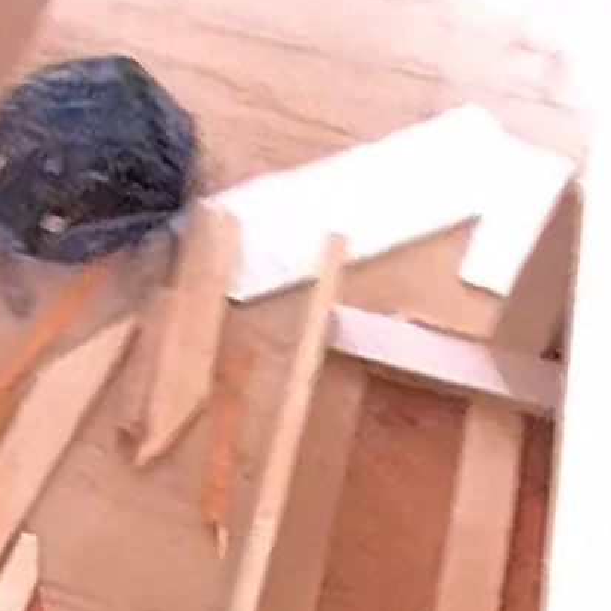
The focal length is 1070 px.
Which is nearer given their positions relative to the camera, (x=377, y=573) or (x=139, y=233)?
(x=377, y=573)

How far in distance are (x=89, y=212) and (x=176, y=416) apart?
21.2 centimetres

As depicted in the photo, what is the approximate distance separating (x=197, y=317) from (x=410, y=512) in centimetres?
24.5

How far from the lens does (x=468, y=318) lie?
3.349 feet

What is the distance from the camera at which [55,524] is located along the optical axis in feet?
2.637

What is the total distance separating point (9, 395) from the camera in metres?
0.853

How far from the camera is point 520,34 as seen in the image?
119.4 cm

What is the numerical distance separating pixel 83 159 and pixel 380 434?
35.6 centimetres

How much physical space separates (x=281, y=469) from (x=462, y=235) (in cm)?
38.7

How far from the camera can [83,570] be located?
78.7 cm

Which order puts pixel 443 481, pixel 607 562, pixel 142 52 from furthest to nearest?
pixel 142 52
pixel 443 481
pixel 607 562

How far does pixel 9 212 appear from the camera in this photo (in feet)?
3.067

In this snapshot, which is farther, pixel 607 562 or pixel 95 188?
pixel 95 188

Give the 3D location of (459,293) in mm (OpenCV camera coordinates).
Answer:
(140, -9, 1034)

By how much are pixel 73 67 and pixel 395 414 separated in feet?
1.350

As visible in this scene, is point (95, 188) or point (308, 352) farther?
point (95, 188)

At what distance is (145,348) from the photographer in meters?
0.904

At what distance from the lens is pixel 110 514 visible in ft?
2.686

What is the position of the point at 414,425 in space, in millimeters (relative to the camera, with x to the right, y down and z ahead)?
(91, 101, 916)

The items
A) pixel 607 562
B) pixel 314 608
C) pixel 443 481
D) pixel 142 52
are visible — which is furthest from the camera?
pixel 142 52

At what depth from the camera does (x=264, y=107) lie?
109.5 cm

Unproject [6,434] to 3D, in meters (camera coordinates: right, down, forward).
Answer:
(-0.238, 0.102, 0.833)

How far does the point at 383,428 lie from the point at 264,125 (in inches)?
13.50
